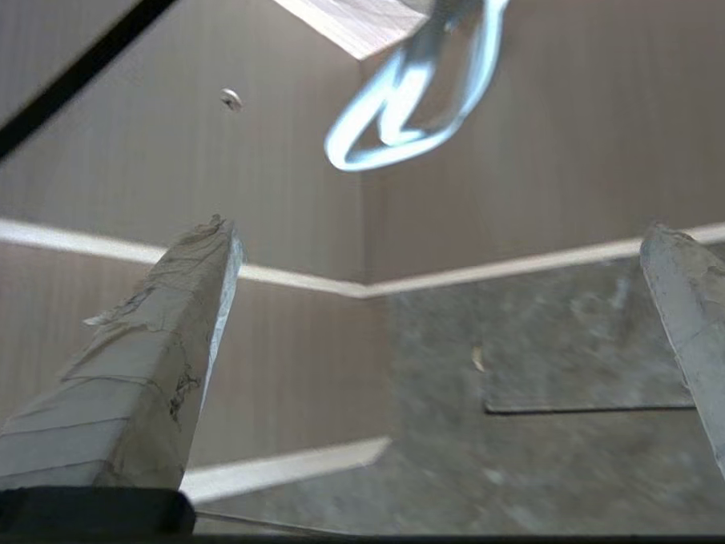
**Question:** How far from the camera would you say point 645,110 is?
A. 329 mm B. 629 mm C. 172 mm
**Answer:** C

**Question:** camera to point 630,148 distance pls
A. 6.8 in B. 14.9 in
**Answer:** A

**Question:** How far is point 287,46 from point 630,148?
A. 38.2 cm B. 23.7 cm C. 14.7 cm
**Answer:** C

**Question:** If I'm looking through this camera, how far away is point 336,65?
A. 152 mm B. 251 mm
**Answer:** B

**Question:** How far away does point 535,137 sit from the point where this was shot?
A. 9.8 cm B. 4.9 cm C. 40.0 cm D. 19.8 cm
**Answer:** D

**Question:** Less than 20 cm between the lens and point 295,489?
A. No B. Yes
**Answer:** A

